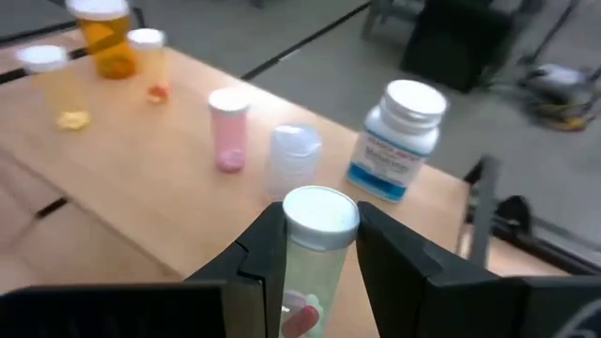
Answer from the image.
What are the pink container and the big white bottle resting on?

A light wooden surface

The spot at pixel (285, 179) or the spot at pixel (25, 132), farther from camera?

the spot at pixel (25, 132)

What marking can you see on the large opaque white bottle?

It has a label with printed text and a blue band near the bottom.

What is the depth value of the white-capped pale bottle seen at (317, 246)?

9.3 centimeters

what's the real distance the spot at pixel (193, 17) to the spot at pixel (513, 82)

286.8 centimeters

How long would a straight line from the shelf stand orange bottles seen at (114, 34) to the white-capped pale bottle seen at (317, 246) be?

29.2 centimeters

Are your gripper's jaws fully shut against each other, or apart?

They are apart, with a white-capped bottle between them.

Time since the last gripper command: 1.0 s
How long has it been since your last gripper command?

1.0 s

